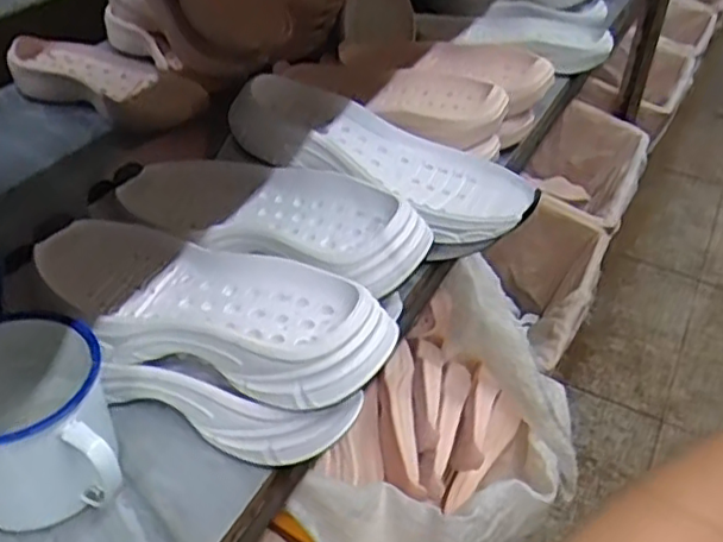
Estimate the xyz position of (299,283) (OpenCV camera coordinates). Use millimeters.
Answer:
(-44, 9, 518)

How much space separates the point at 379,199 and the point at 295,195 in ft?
0.290

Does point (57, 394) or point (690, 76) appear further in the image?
point (690, 76)

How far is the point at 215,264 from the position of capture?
0.565 meters

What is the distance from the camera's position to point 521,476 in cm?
107.3

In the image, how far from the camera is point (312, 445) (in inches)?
19.28

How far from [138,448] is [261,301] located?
134 millimetres

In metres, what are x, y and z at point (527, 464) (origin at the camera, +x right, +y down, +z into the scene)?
(0.242, 0.282, 1.072)

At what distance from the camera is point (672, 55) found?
2.010m

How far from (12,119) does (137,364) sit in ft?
1.672

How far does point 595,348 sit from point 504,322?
1027 mm

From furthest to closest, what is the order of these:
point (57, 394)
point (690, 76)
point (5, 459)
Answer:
point (690, 76)
point (57, 394)
point (5, 459)

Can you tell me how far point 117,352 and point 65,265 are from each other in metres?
0.100

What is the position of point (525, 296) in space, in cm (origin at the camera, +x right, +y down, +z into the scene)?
(38.1, 5.9, 170.6)

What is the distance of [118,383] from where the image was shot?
0.524 metres

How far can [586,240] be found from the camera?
1559 mm

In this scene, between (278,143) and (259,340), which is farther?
(278,143)

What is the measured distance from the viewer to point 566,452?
40.07 inches

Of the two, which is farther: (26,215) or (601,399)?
(601,399)

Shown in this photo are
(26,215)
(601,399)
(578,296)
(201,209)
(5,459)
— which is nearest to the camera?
(5,459)

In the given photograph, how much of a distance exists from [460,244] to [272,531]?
0.480 m

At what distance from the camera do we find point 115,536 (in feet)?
1.511

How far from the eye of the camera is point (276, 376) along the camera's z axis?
466 mm
